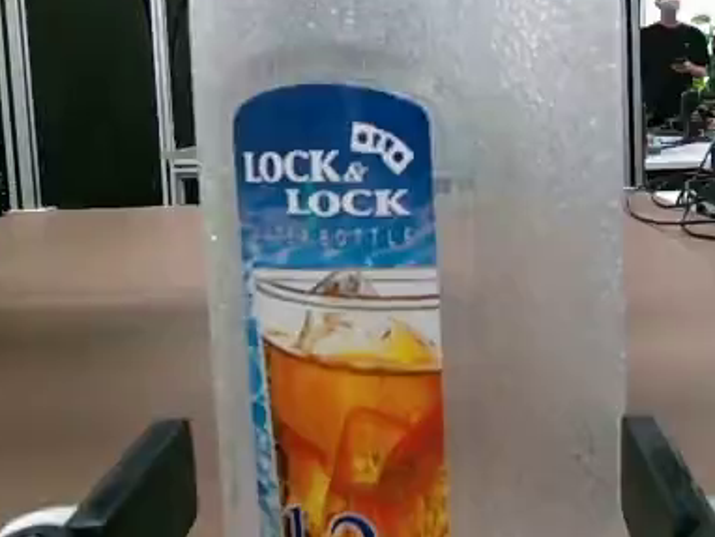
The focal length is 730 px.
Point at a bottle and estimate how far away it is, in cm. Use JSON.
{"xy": [407, 83], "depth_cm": 11.7}
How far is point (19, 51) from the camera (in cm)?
139.9
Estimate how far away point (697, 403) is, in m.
0.404
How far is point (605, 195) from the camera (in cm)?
14.1
